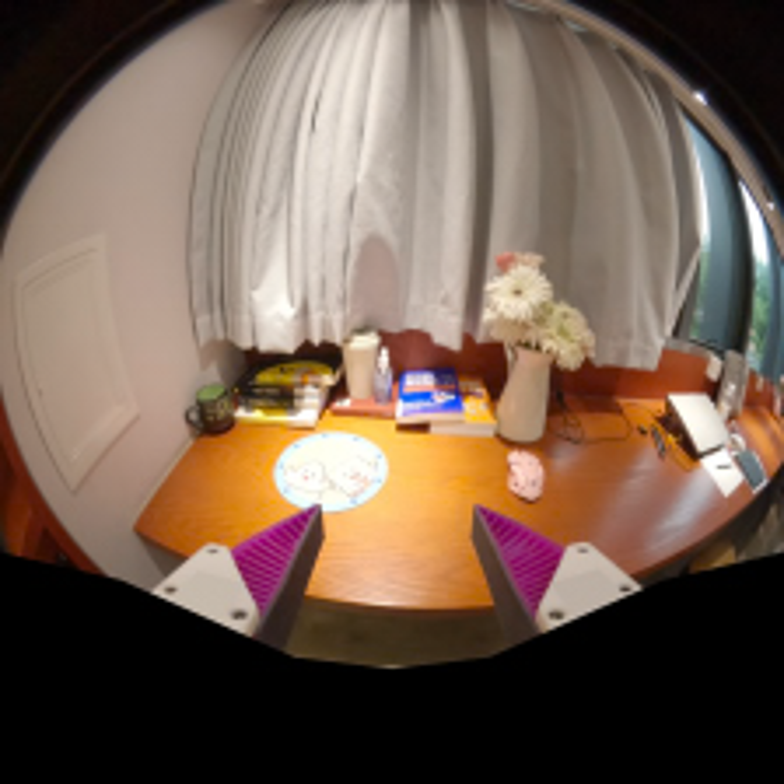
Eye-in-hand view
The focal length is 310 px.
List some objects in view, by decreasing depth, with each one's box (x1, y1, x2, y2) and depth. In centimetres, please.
1. yellow book: [252, 360, 336, 388]; 72.4 cm
2. blue book: [396, 368, 466, 424]; 70.2 cm
3. yellow book: [430, 374, 497, 438]; 70.1 cm
4. yellow book: [234, 406, 322, 427]; 68.7 cm
5. clear plastic bottle: [374, 346, 392, 402]; 68.4 cm
6. white cup: [343, 329, 382, 399]; 66.8 cm
7. black cable: [546, 388, 634, 444]; 66.0 cm
8. dark green mug: [186, 385, 234, 434]; 60.7 cm
9. white vase: [497, 346, 553, 444]; 60.5 cm
10. round white placemat: [273, 430, 388, 511]; 56.3 cm
11. white flower: [486, 318, 532, 346]; 53.0 cm
12. pink scrunchie: [508, 452, 542, 500]; 51.2 cm
13. white flower: [539, 301, 595, 371]; 48.4 cm
14. white flower: [486, 266, 553, 322]; 48.4 cm

